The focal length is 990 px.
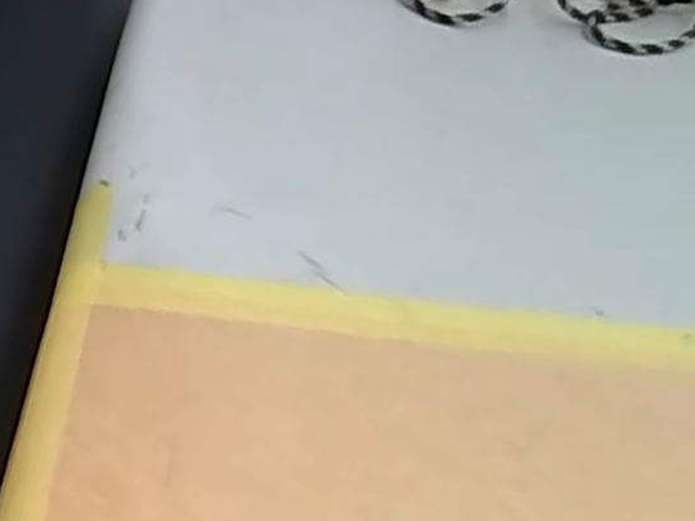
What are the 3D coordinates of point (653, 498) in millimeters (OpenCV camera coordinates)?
(89, 74, 324)

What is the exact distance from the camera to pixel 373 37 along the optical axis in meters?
0.587

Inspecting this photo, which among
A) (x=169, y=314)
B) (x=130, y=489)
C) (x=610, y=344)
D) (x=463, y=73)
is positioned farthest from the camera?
(x=463, y=73)

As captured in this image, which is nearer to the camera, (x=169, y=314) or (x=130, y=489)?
(x=130, y=489)

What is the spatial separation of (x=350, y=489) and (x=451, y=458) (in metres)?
0.038

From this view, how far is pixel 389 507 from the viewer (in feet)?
0.981

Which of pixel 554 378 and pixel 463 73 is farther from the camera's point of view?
pixel 463 73

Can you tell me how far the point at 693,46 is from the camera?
0.571 m

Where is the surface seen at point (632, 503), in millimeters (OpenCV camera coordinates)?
(83, 75, 322)

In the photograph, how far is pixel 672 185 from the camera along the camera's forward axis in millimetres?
650

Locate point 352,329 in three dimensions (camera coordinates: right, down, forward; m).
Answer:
(0.000, 0.025, 0.357)

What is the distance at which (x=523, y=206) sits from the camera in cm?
68.8

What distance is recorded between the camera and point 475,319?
0.374m

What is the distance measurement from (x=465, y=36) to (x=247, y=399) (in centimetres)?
31.6

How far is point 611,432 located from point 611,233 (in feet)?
1.190

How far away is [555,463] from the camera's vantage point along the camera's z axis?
33.1 centimetres

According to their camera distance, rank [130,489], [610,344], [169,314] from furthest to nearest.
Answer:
[610,344] > [169,314] > [130,489]

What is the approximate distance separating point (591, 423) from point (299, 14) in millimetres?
329

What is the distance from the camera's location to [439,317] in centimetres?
37.1

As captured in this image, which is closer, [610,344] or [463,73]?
[610,344]

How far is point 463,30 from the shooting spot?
1.875 ft

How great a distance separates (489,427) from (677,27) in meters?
0.329

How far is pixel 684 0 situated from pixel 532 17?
0.082 meters
